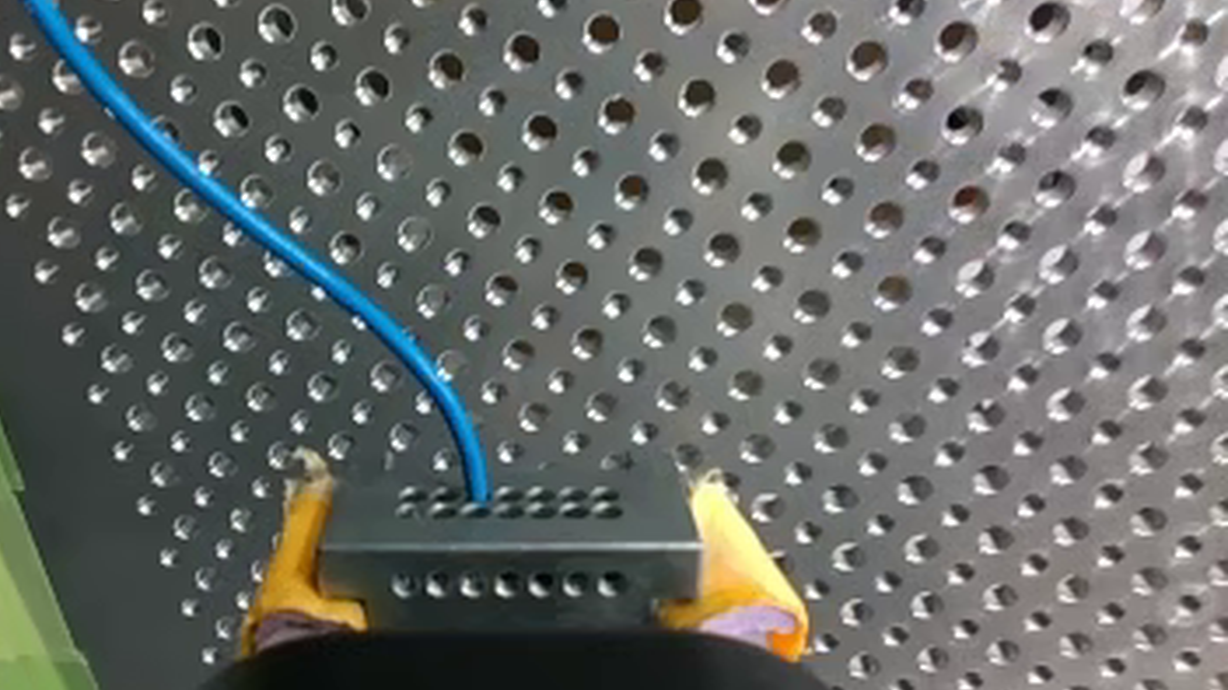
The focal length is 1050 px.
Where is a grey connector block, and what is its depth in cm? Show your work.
Pixel: (509, 558)
Endpoints: (320, 569), (696, 535)
Size in pixels = √((696 − 320)² + (569 − 535)²) = 378 px
Physical size ≈ 4.0 cm
Distance from the camera = focal length × physical size ÷ size in pixels = 1050 × 4.0 ÷ 378 = 11.1 cm
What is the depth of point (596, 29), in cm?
26.2
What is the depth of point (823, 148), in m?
0.263
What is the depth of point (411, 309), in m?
0.296
